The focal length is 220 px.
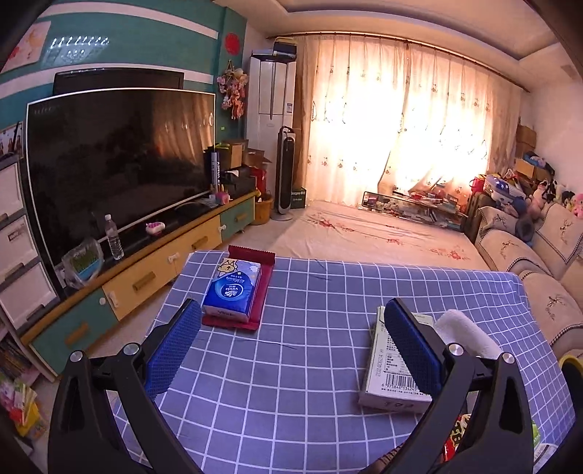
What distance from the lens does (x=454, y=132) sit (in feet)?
6.041

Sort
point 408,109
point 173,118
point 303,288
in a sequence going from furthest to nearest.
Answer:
point 408,109 → point 173,118 → point 303,288

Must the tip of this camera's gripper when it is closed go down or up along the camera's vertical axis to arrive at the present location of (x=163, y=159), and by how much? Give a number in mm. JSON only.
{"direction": "up", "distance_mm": 586}

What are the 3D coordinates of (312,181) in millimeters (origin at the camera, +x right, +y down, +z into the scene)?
(285, -730, 2705)

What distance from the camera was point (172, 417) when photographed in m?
0.129

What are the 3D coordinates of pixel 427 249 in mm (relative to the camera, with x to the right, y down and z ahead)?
(1119, 70, 1562)

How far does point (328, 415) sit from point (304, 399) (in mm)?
28

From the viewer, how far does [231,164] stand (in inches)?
69.30

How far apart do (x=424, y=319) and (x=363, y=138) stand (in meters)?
2.544

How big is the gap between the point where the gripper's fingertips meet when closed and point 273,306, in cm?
14.8

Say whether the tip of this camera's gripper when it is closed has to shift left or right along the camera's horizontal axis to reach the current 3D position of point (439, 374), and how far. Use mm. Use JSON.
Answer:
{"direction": "right", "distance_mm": 51}

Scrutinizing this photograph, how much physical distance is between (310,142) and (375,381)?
270.6cm

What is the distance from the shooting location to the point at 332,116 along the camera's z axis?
2.315 metres

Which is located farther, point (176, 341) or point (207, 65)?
point (207, 65)

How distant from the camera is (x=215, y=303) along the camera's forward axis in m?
0.234

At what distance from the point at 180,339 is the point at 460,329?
299 mm

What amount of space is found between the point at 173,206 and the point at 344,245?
4.102 feet

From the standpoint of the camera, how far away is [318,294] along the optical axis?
0.286 meters

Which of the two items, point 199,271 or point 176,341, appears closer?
point 176,341

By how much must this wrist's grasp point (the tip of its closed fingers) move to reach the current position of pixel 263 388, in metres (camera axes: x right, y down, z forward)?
(-0.023, 0.102, 0.044)

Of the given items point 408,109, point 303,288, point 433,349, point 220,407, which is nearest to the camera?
point 433,349

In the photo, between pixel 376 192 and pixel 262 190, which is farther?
pixel 376 192

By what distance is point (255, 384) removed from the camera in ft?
0.581

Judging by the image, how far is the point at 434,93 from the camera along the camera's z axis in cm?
173.8

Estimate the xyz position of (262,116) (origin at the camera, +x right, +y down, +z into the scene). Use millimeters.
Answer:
(-275, -1286, 2070)

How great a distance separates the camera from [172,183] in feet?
4.656

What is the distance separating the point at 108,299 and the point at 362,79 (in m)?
2.984
